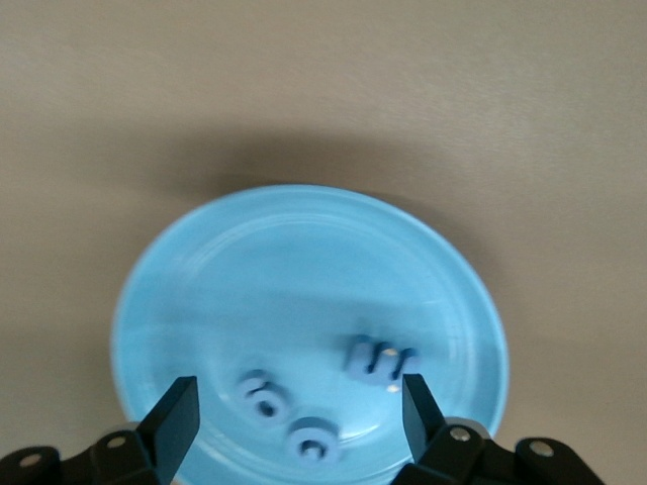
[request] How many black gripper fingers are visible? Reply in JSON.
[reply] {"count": 2}
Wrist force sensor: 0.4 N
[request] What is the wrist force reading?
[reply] The wrist force sensor reads 0.4 N.
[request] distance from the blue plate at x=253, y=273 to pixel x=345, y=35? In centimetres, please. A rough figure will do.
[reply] 12 centimeters
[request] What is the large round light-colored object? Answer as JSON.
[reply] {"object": "plate"}
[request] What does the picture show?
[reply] A robot's black gripper fingers are over a light blue plate holding a few small blue pieces, on a plain beige surface.
